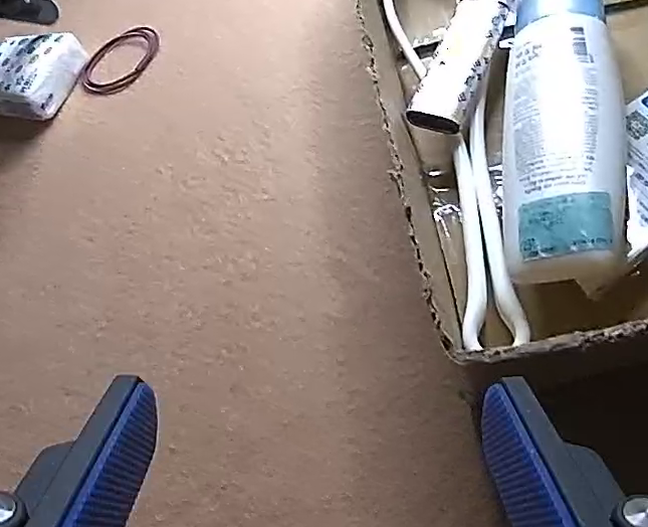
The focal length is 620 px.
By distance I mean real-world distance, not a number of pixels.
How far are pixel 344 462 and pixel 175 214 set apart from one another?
0.14 meters

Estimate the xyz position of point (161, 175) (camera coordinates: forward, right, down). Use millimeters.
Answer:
(307, -83, -44)

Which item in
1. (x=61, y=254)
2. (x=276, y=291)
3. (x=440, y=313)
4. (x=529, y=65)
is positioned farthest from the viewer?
(x=61, y=254)

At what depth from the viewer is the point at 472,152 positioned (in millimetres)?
236

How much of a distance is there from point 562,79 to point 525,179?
45mm

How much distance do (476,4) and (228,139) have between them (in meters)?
0.14

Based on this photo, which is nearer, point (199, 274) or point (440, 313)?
point (440, 313)

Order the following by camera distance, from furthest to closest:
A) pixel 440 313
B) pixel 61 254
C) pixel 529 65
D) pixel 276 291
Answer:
pixel 61 254 → pixel 276 291 → pixel 529 65 → pixel 440 313

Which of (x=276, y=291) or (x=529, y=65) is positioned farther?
(x=276, y=291)

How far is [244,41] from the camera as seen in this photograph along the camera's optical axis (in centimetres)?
33.3

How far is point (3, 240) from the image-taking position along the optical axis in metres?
0.33

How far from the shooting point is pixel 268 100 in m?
0.31

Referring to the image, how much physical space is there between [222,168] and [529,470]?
236 mm

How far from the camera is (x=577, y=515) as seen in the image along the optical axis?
0.08 m

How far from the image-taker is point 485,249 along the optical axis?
8.61 inches

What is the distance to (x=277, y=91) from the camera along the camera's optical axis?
1.011ft

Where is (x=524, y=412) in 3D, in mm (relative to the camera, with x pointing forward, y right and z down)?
(101, 35, 26)

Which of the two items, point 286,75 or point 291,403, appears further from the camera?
point 286,75

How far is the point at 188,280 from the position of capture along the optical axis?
275mm

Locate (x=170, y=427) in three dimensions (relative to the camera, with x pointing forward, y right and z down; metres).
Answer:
(0.246, -0.063, 0.069)

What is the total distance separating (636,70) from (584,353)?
15.8 cm

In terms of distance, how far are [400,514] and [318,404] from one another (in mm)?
53

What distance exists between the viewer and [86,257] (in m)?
0.30
